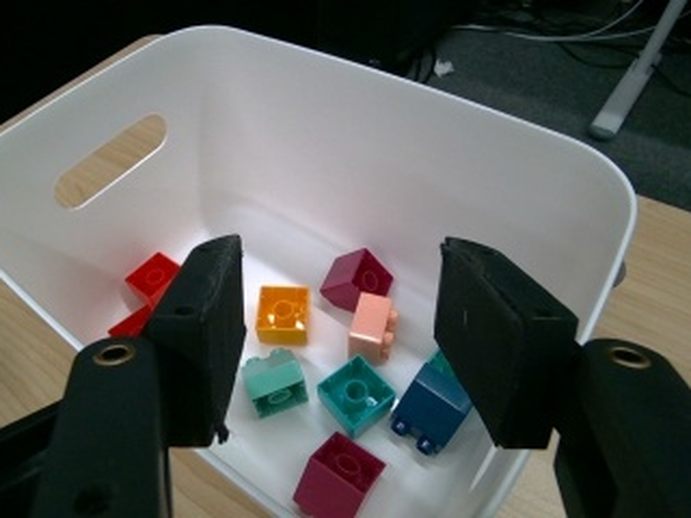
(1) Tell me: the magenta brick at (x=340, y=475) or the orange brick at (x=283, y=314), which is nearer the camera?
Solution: the magenta brick
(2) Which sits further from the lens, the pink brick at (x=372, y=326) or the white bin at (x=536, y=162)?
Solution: the pink brick
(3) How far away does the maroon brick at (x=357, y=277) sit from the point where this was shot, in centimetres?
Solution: around 30.2 centimetres
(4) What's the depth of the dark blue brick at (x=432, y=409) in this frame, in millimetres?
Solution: around 244 millimetres
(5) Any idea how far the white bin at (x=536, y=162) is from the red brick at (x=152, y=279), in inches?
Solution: around 9.6 inches
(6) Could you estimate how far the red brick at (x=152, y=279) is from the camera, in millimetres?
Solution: around 321 millimetres
